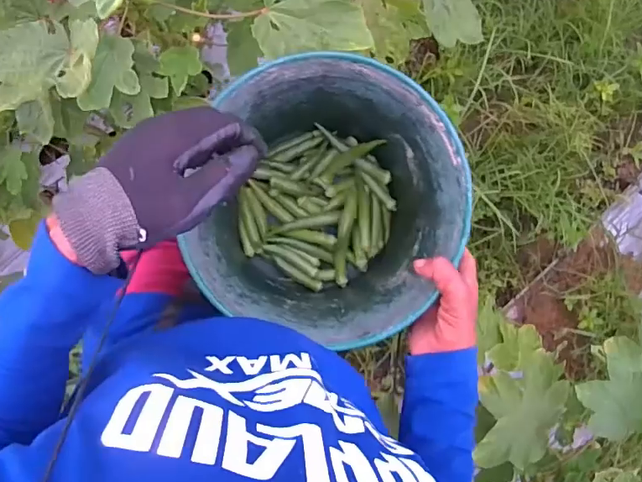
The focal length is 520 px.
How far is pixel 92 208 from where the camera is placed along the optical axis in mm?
306

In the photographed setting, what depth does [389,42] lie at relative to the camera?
0.81 m

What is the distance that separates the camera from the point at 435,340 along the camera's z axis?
494 millimetres

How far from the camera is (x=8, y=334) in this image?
1.014ft

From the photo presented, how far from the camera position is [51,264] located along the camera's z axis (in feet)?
1.01

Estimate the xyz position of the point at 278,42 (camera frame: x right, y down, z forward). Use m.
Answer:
(-0.046, -0.234, 0.575)

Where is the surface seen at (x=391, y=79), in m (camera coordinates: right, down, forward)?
(0.076, -0.161, 0.505)

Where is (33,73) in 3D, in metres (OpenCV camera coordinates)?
(-0.266, -0.154, 0.408)

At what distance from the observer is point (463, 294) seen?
18.79 inches

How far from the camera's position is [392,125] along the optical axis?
24.60 inches

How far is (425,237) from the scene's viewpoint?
0.63 m

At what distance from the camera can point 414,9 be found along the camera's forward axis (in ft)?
2.44
